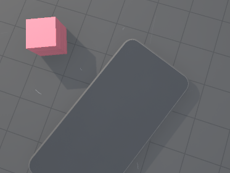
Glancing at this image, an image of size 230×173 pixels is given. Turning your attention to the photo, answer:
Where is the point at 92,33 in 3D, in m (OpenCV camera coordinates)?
(-0.022, -0.055, 0.218)

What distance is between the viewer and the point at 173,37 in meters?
0.206

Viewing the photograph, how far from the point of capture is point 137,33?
0.693 feet

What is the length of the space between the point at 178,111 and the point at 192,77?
3.6 centimetres

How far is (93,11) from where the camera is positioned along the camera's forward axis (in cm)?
22.0

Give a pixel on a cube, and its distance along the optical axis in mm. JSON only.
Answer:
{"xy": [45, 36], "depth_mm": 195}

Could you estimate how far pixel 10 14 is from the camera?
0.763ft

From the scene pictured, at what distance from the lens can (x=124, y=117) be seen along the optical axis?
0.643ft

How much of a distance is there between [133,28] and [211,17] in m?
0.079

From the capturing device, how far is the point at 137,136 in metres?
0.192

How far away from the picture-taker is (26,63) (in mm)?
224

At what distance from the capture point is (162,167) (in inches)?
7.65

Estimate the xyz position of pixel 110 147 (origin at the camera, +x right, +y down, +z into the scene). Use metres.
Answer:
(-0.003, 0.055, 0.195)
